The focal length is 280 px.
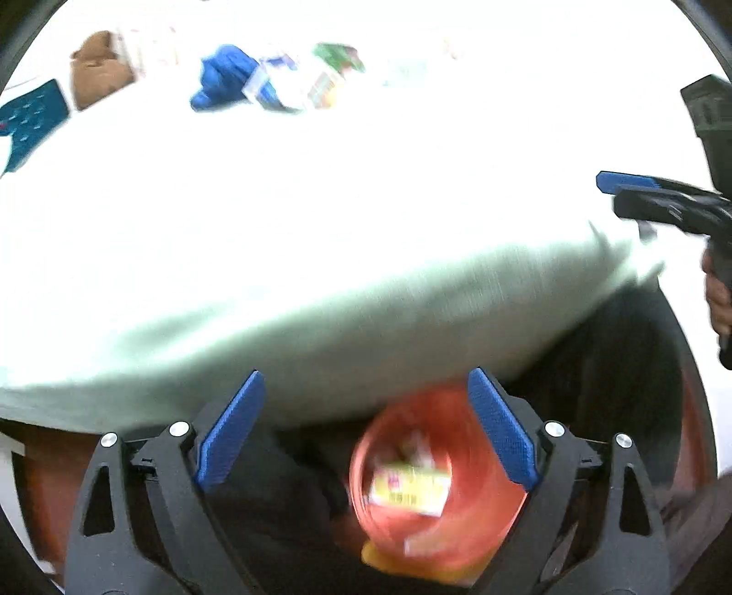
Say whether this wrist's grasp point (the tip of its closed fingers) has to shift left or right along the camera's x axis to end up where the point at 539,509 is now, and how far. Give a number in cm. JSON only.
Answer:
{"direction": "right", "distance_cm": 4.0}

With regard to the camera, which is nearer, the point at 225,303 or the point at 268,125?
the point at 225,303

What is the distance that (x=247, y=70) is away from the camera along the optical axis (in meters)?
0.252

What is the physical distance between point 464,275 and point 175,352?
6.73 inches

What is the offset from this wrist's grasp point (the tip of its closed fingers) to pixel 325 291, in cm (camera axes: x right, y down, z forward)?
(-2.1, -3.7, 1.0)

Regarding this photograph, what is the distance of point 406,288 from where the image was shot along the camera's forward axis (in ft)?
0.494

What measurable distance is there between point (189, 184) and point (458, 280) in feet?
0.627

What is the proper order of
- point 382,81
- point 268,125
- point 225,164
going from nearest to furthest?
point 225,164
point 268,125
point 382,81

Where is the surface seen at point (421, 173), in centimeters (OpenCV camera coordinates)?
(3.6, -8.2, 17.6)

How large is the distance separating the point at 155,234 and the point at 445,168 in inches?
7.85

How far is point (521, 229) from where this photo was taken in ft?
0.553

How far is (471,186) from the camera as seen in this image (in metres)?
0.174

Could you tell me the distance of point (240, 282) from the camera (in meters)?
0.135

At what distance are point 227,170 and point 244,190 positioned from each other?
3.3 cm

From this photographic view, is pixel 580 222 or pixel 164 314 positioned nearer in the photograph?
pixel 164 314

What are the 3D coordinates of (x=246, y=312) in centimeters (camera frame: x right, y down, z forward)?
(-6.1, 0.8, 13.3)

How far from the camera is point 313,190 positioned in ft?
0.526

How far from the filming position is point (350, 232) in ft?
0.490

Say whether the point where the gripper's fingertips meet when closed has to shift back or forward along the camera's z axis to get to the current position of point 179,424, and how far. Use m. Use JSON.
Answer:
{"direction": "back", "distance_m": 0.063}

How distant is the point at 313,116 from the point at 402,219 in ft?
0.514

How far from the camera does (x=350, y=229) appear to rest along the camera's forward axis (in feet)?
0.492

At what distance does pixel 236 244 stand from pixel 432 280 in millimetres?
109

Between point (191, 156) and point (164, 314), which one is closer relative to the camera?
point (164, 314)

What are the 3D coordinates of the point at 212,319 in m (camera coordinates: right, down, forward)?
(-0.080, 0.012, 0.131)

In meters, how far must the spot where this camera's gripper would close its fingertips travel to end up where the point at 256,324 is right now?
0.059

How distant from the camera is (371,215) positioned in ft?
0.506

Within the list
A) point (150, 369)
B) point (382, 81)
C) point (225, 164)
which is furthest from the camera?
point (382, 81)
